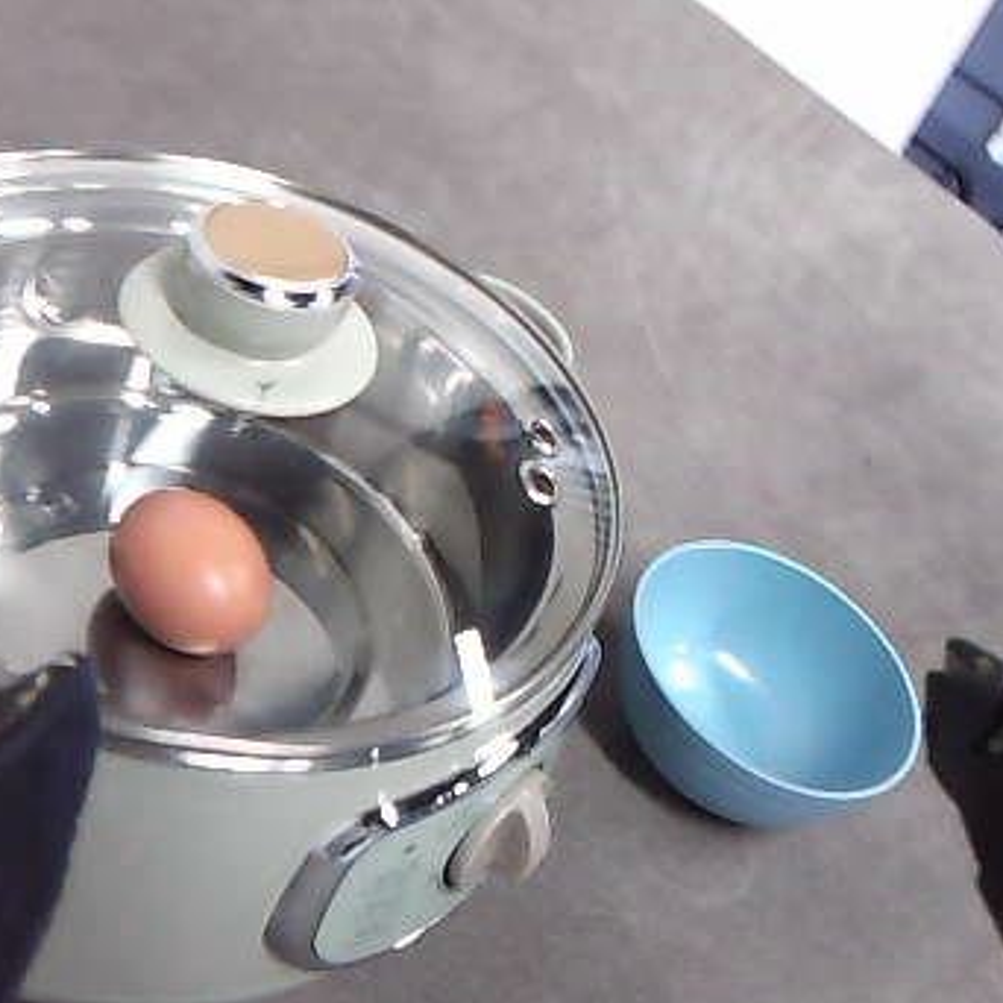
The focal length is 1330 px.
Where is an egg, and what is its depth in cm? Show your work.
Location: (192, 579)
Edges: (128, 508), (254, 634)
Span in the image = √((254 - 128)² + (634 - 508)²) = 178 px
True span ≈ 5.6 cm
Distance = focal length × true span / span in the image = 1330 × 5.6 / 178 = 41.8 cm
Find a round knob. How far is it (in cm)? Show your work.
Location: (505, 846)
Edges: (465, 886), (548, 803)
Span in the image = √((548 - 465)² + (886 - 803)²) = 117 px
True span ≈ 3.2 cm
Distance = focal length × true span / span in the image = 1330 × 3.2 / 117 = 36.4 cm
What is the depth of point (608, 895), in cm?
46.6
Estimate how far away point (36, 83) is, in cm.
71.0
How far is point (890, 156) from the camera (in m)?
1.07
